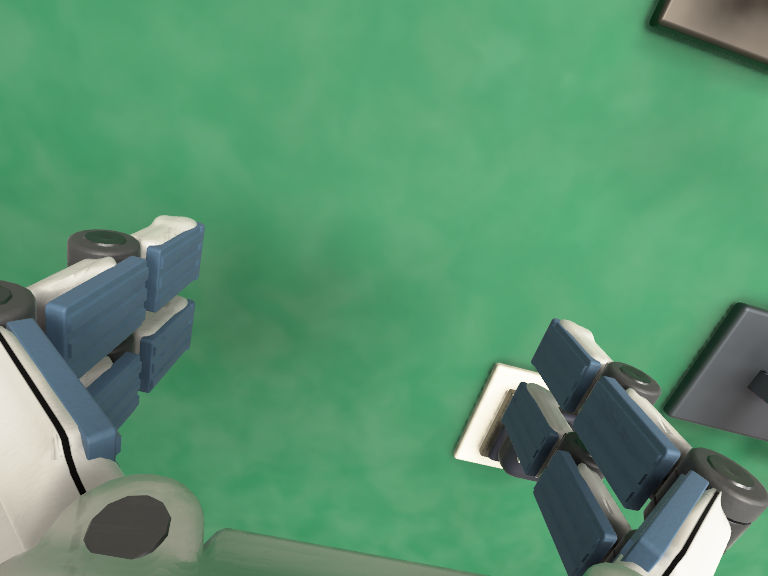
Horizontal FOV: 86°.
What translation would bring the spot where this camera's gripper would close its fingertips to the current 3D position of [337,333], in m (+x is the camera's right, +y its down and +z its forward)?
(-0.032, 0.021, 0.183)

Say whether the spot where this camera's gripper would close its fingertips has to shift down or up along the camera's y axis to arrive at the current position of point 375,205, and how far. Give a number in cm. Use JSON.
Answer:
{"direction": "up", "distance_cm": 7.3}

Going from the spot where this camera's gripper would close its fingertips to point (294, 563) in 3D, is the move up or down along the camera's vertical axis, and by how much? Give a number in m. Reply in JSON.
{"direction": "down", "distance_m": 0.017}

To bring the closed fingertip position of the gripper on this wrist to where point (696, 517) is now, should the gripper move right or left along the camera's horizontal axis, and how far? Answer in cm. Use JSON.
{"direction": "right", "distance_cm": 6.0}

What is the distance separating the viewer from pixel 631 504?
0.096 m

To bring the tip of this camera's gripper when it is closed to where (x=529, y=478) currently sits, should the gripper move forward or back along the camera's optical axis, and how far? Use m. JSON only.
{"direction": "forward", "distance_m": 0.185}

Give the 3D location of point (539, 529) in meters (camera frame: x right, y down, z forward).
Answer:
(0.158, 0.245, 0.422)

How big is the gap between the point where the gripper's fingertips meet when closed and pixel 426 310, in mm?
179

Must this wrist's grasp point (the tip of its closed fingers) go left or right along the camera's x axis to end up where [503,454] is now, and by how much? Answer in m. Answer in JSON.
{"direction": "right", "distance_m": 0.102}

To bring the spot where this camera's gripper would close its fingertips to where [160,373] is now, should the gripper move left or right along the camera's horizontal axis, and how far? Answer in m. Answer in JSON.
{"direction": "left", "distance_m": 0.063}

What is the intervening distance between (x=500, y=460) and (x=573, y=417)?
6.9 centimetres

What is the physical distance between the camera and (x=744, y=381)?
337mm

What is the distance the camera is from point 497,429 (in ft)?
1.148

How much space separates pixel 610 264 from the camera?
309 mm

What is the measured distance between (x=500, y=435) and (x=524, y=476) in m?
0.035

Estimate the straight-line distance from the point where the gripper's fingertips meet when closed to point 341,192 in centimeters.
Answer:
16.3

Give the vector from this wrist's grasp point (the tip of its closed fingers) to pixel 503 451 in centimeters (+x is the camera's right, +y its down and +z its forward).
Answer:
(10.3, 11.8, 19.1)

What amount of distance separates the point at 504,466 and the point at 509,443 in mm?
20

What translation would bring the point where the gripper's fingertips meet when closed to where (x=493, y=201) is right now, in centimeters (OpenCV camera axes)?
(8.2, -7.6, 14.2)

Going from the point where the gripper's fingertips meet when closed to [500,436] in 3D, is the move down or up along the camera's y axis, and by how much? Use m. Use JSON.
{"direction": "down", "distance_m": 0.108}
